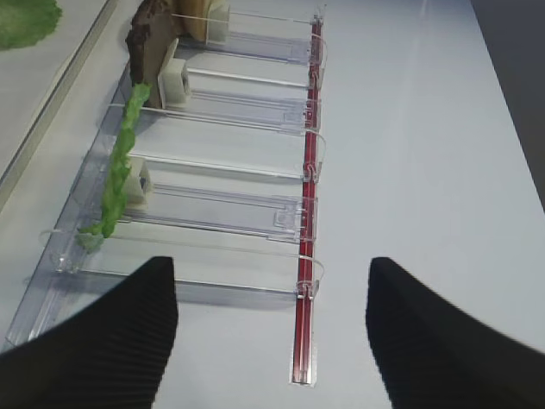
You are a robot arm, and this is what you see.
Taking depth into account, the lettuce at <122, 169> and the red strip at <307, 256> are 15 centimeters apart.
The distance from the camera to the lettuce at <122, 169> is 23 centimeters.
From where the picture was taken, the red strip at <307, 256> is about 32 centimeters away.
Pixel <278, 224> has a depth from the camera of 33 centimeters.
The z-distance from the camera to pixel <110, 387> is 8 centimeters.
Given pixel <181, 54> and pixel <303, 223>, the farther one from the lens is pixel <181, 54>.
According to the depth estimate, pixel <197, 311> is 29 centimeters from the camera.
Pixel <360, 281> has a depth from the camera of 31 centimeters.
